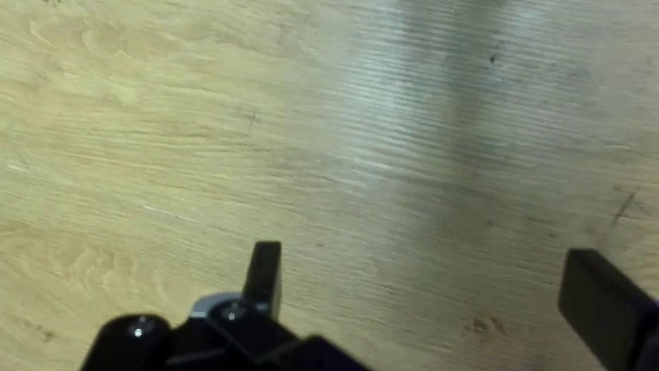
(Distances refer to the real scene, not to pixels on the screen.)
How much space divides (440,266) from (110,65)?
0.277m

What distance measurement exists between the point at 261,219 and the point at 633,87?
0.788ft

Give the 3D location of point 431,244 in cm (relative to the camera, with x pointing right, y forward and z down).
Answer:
(6.3, 32.9, 3.7)

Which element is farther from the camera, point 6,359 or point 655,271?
point 6,359

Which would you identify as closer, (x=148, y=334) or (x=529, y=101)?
(x=148, y=334)

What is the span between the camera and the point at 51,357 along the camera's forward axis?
367mm

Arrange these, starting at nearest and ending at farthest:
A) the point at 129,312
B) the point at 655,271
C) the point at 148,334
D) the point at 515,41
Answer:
the point at 148,334 → the point at 655,271 → the point at 515,41 → the point at 129,312

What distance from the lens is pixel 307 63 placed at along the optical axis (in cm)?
36.2

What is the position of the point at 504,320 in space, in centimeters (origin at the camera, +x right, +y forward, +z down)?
(10.4, 31.4, 8.1)

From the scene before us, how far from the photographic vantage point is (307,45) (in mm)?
364

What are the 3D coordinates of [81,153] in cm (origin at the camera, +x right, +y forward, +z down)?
(-18.3, 38.6, -2.3)

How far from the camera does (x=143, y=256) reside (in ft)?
1.197

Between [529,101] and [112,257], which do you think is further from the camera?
[112,257]

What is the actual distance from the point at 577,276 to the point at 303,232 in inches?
8.36

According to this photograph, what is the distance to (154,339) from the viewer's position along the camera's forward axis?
10.2 centimetres

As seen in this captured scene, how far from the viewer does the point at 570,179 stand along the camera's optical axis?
319 mm

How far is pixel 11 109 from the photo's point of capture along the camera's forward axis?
40.4 cm

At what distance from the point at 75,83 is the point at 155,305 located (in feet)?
0.585

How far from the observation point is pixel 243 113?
1.202ft

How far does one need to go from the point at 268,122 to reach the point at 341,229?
0.089 metres

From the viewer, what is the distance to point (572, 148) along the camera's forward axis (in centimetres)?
32.2

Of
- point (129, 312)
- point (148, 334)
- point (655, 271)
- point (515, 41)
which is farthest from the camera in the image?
point (129, 312)

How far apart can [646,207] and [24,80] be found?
438mm
